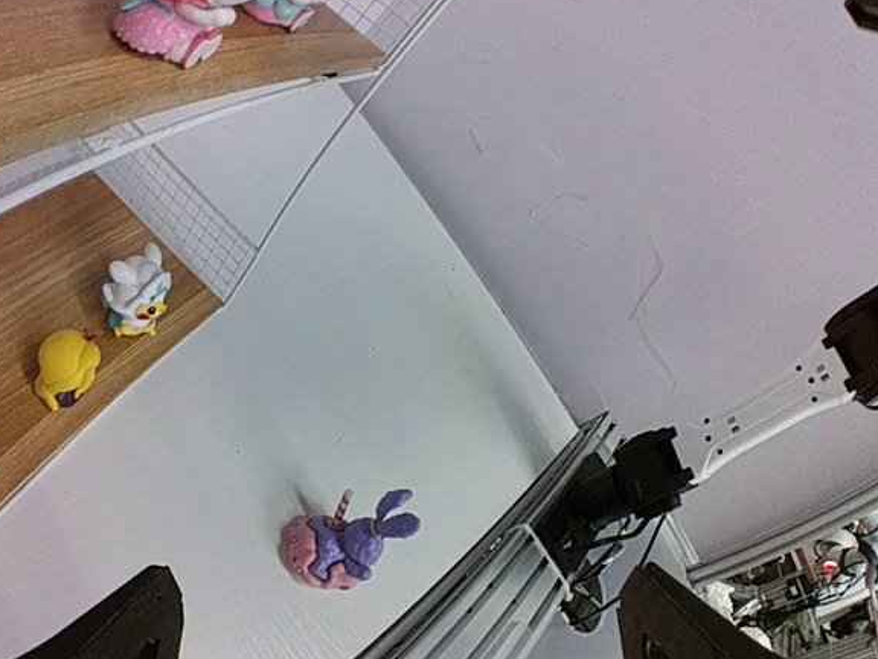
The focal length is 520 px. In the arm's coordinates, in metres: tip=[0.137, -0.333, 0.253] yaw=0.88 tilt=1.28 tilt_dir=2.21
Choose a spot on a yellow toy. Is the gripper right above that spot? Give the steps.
Yellow toy: pixel (70, 356)
Going straight down, the gripper lands at: (129, 653)
Offset right in the picture: about -0.090 m
Offset up in the picture: about 0.137 m
Picture right, in the arm's axes = (cos(yaw), sin(yaw)) = (cos(0.88), sin(0.88)) = (0.637, 0.771)
Picture up, in the arm's axes = (-sin(yaw), cos(yaw)) = (-0.771, 0.637)
Move = offset right * picture right + offset up * picture up = -0.090 * (0.637, 0.771) + 0.137 * (-0.771, 0.637) = (-0.163, 0.018) m
New position = tip + move = (0.137, -0.333) + (-0.163, 0.018) = (-0.026, -0.315) m
Length of the move = sqrt((-0.163)^2 + 0.018^2) = 0.164 m
Lined up (within 0.02 m)? 0.164 >= 0.02, so no
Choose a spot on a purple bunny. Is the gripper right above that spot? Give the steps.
Purple bunny: pixel (358, 543)
Going straight down, the gripper lands at: (129, 653)
Offset right in the picture: about 0.123 m
Offset up in the picture: about 0.099 m
Picture right, in the arm's axes = (cos(yaw), sin(yaw)) = (cos(0.88), sin(0.88)) = (0.637, 0.771)
Picture up, in the arm's axes = (-sin(yaw), cos(yaw)) = (-0.771, 0.637)
Move = offset right * picture right + offset up * picture up = 0.123 * (0.637, 0.771) + 0.099 * (-0.771, 0.637) = (0.002, 0.158) m
New position = tip + move = (0.137, -0.333) + (0.002, 0.158) = (0.139, -0.175) m
Length of the move = sqrt(0.002^2 + 0.158^2) = 0.158 m
Lined up (within 0.02 m)? 0.158 >= 0.02, so no
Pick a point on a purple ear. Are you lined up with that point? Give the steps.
Purple ear: pixel (403, 527)
Going straight down, the gripper lands at: (129, 653)
Offset right in the picture: about 0.132 m
Offset up in the picture: about 0.103 m
Picture right, in the arm's axes = (cos(yaw), sin(yaw)) = (cos(0.88), sin(0.88)) = (0.637, 0.771)
Picture up, in the arm's axes = (-sin(yaw), cos(yaw)) = (-0.771, 0.637)
Move = offset right * picture right + offset up * picture up = 0.132 * (0.637, 0.771) + 0.103 * (-0.771, 0.637) = (0.005, 0.167) m
New position = tip + move = (0.137, -0.333) + (0.005, 0.167) = (0.142, -0.166) m
Length of the move = sqrt(0.005^2 + 0.167^2) = 0.167 m
Lined up (within 0.02 m)? 0.167 >= 0.02, so no
